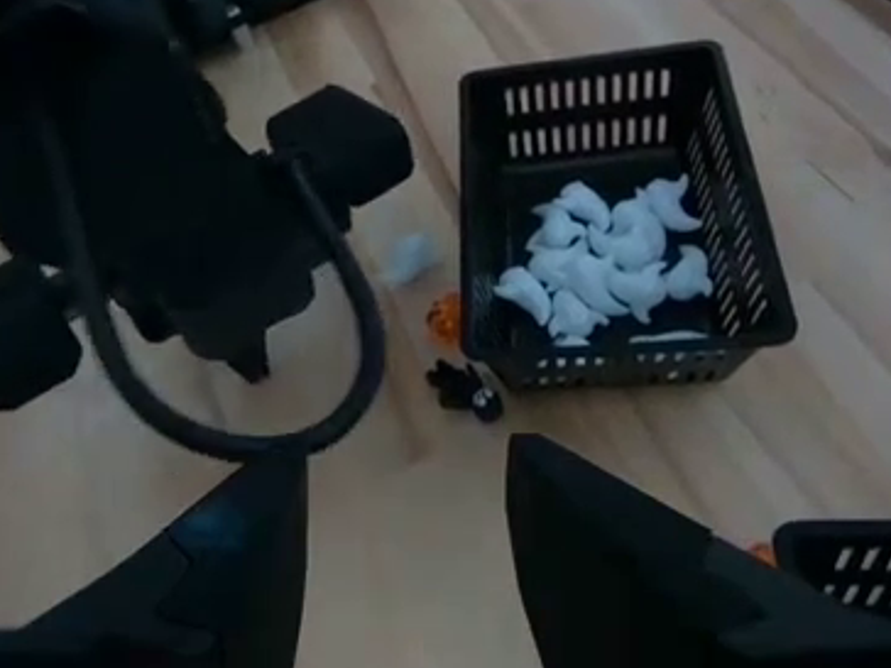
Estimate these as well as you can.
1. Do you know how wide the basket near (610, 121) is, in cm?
11.0 cm
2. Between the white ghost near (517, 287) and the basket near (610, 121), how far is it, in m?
0.099 m
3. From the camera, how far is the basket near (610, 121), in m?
0.377 m
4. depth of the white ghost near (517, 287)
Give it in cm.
34.8 cm
